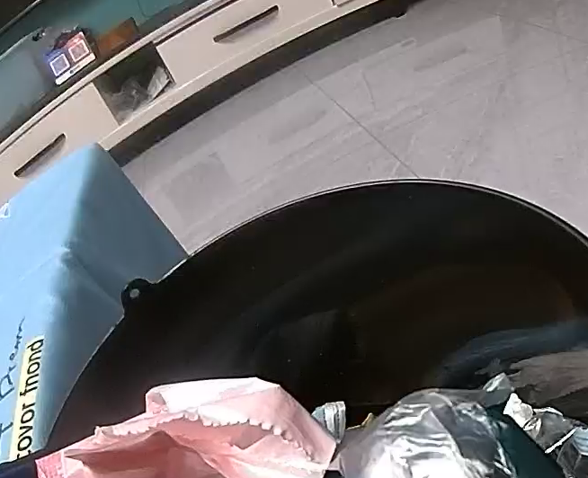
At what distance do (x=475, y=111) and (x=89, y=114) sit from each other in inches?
51.49

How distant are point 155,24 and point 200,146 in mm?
518

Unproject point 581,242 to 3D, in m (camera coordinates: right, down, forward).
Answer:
(0.083, -0.001, 0.146)

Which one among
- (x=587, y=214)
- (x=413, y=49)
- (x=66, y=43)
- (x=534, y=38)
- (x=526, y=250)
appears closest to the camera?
(x=526, y=250)

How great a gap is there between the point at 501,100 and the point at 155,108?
3.938 ft

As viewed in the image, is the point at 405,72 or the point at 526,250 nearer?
the point at 526,250

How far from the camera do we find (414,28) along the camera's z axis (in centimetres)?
173.6

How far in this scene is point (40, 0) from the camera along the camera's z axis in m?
1.792

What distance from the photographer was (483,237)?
7.43 inches

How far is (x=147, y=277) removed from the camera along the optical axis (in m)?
0.483

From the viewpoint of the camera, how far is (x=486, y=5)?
66.61 inches

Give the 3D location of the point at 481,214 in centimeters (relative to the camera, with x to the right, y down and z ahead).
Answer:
(6.4, -1.0, 18.4)

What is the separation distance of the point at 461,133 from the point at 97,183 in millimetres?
795

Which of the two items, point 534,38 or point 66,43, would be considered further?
point 66,43

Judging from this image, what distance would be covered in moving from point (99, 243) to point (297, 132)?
106.1cm

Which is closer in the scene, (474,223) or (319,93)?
(474,223)

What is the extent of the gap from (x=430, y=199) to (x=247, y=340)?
0.103m

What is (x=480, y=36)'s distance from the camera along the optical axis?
4.820 feet

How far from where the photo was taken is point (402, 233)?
0.212m

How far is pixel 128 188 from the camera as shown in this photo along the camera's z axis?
1.904ft

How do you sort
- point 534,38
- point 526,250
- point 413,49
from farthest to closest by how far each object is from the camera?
1. point 413,49
2. point 534,38
3. point 526,250

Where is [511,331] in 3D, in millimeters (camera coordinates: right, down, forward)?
(83, 35, 197)

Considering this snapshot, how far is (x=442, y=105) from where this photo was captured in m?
1.212
